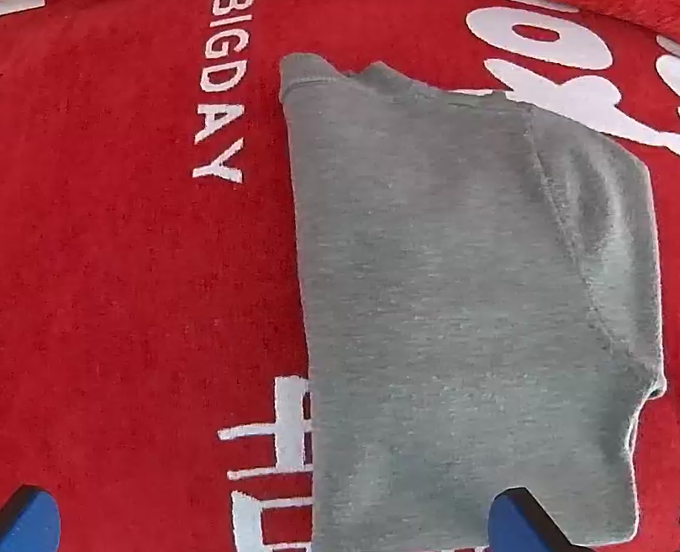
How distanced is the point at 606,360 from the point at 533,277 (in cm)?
6.6

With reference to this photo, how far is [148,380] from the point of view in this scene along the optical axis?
29.3 centimetres

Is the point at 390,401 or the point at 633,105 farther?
the point at 633,105

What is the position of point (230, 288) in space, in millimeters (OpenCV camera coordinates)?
(-66, 7, 308)

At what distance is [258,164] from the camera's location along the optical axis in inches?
12.96

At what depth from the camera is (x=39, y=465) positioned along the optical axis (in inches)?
11.01

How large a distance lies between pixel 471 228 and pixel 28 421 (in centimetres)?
30.0

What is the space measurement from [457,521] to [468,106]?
9.71 inches

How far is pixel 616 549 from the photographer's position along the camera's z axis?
0.297m

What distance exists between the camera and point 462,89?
35.9 cm

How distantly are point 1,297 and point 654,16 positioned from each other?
584mm

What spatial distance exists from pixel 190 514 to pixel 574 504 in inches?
9.03

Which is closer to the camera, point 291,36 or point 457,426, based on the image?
point 457,426

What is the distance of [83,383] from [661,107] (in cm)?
51.1

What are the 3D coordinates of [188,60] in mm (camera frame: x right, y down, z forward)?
(-108, -165, 355)

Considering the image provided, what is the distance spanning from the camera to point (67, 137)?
0.333 meters

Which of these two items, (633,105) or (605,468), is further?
(633,105)

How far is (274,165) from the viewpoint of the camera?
0.329m

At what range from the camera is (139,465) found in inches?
11.13

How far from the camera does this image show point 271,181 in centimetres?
32.6

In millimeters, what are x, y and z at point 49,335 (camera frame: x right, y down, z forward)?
(-188, 36, 298)
